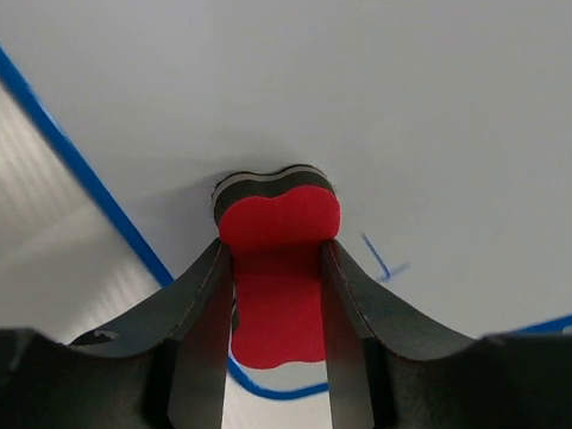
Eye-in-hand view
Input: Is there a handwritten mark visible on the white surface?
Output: Yes, there is.
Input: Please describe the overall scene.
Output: Two dark gripper fingers reach in from the bottom of the view around a red and black, bone-shaped object that looks like an eraser. Behind it is a white board with a blue border and a small blue mark drawn on it. A pale surface is visible beyond the border.
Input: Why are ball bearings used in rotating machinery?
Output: They reduce friction between moving parts while supporting the load.
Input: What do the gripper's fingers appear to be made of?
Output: Dark plastic or rubber
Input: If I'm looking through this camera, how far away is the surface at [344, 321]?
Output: 0.090 metres
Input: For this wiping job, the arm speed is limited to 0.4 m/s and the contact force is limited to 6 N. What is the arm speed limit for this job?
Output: 0.4 m/s
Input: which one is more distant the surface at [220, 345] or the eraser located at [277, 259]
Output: the eraser located at [277, 259]
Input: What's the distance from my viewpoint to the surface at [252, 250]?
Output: 0.139 metres
